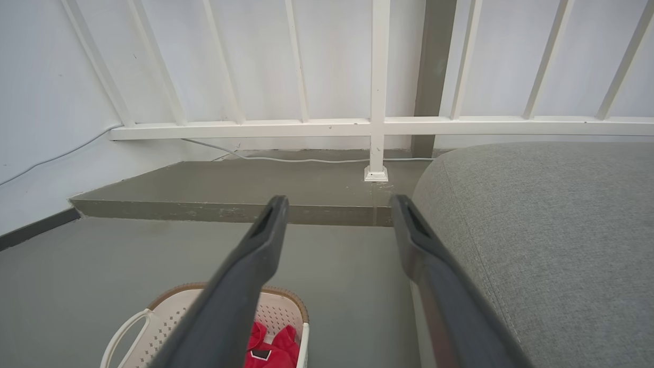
Depth of the point at (126,240) from the viewer?
about 78.0 centimeters
Depth of the point at (131,330) from the viewer?
about 54.7 centimeters
Depth of the point at (607,219) from the viewer?
about 23.8 centimeters
